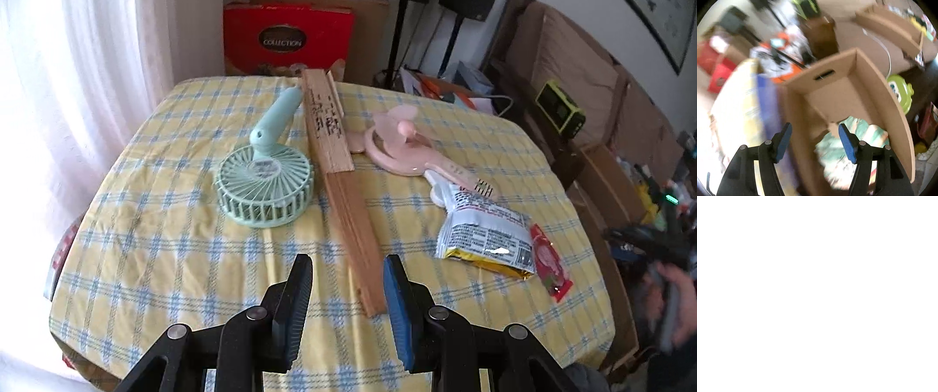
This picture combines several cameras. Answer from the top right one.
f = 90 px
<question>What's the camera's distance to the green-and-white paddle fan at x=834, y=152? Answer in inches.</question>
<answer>approximately 8.1 inches</answer>
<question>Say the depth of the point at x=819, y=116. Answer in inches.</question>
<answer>approximately 11.4 inches</answer>
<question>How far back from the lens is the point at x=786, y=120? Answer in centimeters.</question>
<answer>approximately 20.0 centimeters</answer>
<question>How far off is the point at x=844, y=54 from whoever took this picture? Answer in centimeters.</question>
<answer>approximately 21.0 centimeters</answer>
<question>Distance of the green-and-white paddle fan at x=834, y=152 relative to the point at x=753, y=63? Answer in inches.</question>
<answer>approximately 12.2 inches</answer>
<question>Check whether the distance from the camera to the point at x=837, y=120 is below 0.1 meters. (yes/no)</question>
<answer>no</answer>
